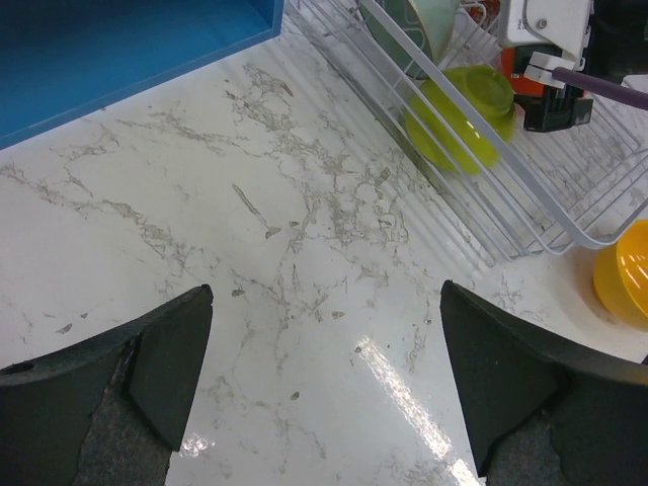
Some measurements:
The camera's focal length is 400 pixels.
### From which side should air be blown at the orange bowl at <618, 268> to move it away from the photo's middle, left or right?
left

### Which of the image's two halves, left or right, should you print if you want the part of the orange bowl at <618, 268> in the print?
right

